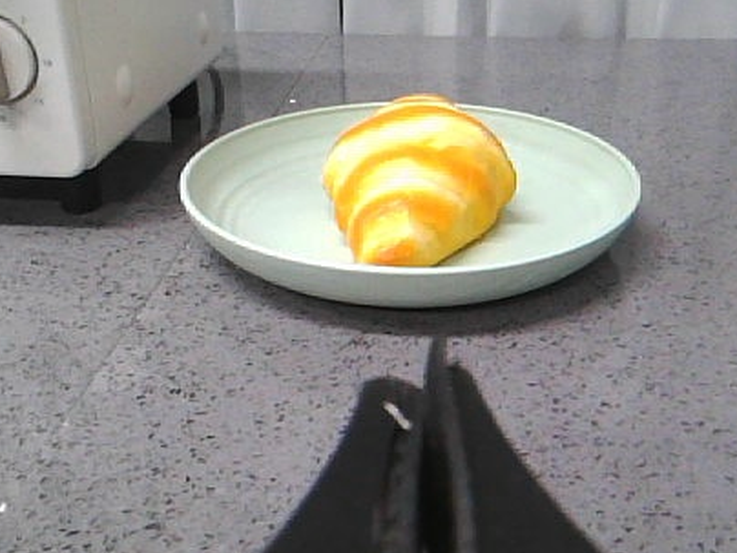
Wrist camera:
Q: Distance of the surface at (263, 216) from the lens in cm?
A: ~40.2 cm
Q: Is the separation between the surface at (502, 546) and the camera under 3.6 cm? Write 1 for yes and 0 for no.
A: 0
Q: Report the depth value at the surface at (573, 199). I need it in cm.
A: ~40.5 cm
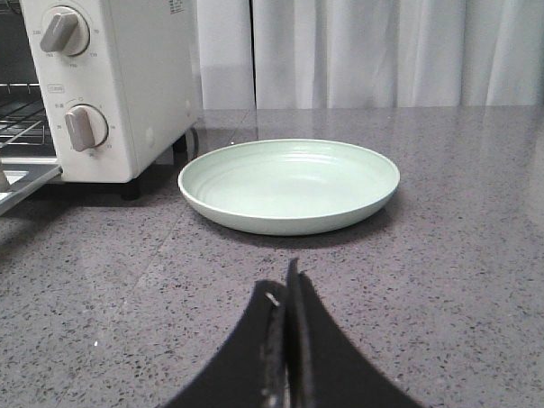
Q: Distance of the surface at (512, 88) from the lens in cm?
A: ~70.8 cm
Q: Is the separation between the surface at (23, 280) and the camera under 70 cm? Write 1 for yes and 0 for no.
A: 1
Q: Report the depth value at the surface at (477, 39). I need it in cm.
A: ~69.0 cm
